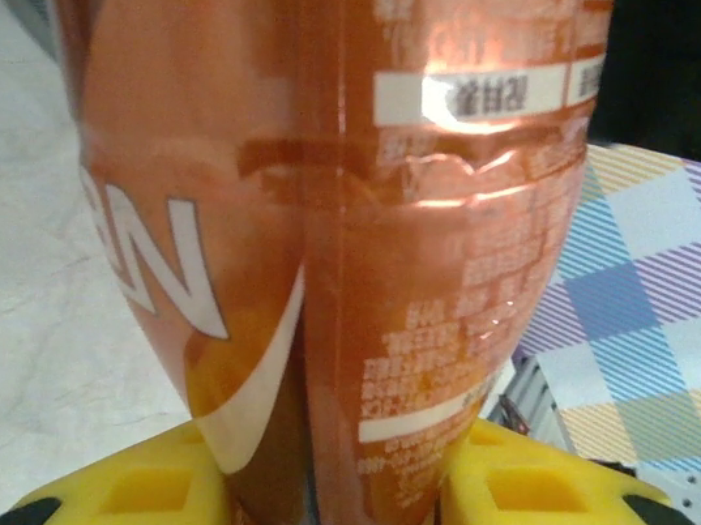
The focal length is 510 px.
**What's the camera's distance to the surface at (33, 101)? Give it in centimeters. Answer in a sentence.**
The camera sees the surface at (33, 101) at a depth of 27.6 cm.

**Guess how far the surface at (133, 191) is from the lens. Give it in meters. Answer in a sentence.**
The surface at (133, 191) has a depth from the camera of 0.047 m.

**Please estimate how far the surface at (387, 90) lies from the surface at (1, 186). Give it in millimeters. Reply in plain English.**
Straight-line distance, the surface at (387, 90) to the surface at (1, 186): 278 mm.

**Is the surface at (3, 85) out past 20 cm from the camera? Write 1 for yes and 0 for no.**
1

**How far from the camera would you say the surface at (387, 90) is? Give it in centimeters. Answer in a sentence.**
The distance from the camera to the surface at (387, 90) is 3.9 cm.

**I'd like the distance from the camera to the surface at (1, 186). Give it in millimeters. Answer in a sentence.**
The range from the camera to the surface at (1, 186) is 250 mm.

